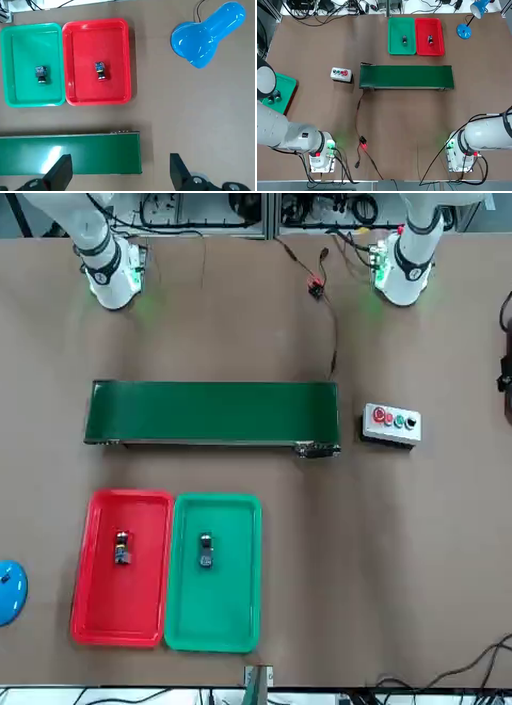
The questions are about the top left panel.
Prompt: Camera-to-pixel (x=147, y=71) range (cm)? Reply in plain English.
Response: The estimated depth of pixel (x=147, y=71) from the camera is 66.5 cm.

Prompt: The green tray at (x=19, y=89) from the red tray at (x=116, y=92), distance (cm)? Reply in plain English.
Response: The segment joining the green tray at (x=19, y=89) and the red tray at (x=116, y=92) has a length of 42.4 cm.

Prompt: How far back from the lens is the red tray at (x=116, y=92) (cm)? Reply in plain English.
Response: In camera coordinates, the red tray at (x=116, y=92) has a depth of 67.8 cm.

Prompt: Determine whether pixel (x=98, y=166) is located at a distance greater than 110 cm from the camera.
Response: No

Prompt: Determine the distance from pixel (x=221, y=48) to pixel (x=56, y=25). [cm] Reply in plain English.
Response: Measured in 3D, the distance from pixel (x=221, y=48) to pixel (x=56, y=25) is 65.4 cm.

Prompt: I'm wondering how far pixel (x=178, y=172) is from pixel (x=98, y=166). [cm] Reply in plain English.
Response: distance from pixel (x=98, y=166) to pixel (x=178, y=172) is roughly 58.3 cm

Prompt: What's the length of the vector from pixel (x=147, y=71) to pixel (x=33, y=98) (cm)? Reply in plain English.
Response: Pixel (x=33, y=98) lies at a distance from pixel (x=147, y=71) of about 49.4 cm.

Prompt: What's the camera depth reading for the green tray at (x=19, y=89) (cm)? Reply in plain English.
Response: The z-distance from the camera to the green tray at (x=19, y=89) is 72.2 cm.

